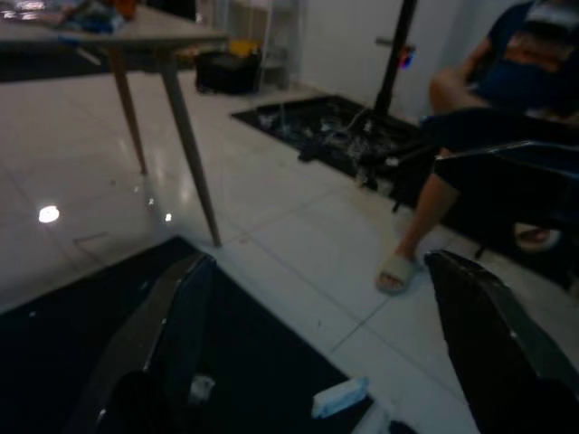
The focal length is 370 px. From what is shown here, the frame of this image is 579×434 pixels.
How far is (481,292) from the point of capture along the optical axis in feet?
0.269

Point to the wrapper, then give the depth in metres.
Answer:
(340, 395), 0.846 metres

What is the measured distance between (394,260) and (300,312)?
381 mm

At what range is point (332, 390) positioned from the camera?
2.812 feet

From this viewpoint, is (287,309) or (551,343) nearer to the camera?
(551,343)

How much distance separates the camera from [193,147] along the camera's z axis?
1.087 meters

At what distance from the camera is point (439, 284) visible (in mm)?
104

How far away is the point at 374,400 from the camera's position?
0.874 metres

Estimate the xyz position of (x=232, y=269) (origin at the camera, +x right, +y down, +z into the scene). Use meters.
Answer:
(-0.197, 0.179, 1.189)

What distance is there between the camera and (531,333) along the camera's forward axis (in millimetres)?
72

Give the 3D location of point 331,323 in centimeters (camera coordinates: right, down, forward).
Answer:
(10.9, 31.4, 105.7)

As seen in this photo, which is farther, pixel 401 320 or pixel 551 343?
pixel 401 320

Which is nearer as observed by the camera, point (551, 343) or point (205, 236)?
point (551, 343)

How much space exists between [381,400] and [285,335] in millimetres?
285

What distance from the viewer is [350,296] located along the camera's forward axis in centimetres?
115.0

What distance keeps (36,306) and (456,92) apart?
1337mm

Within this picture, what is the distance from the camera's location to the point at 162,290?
3.30 inches
